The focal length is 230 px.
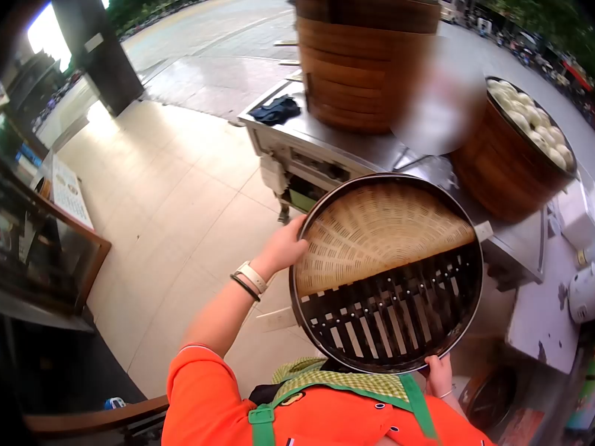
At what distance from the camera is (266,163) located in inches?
35.51

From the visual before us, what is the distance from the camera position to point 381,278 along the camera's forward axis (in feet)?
1.438

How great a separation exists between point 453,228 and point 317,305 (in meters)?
0.330

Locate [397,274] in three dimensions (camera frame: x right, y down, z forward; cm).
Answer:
(20.7, 10.7, 43.5)

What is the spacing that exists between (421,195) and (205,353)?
510 millimetres

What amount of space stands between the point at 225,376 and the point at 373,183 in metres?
0.459

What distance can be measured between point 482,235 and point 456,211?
115 mm

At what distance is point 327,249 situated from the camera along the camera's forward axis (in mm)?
443

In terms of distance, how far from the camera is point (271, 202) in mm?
1539

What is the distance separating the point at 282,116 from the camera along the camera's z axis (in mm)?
723

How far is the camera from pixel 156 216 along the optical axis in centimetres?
162.3

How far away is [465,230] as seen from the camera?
0.386 meters

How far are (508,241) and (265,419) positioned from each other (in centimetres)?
74.9

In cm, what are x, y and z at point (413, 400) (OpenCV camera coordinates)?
(13.7, 21.8, 18.8)

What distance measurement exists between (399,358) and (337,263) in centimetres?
25.6

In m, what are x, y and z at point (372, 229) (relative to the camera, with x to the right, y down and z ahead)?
(0.154, 0.013, 0.454)

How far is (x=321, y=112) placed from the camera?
698 mm

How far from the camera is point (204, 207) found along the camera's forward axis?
1578 mm
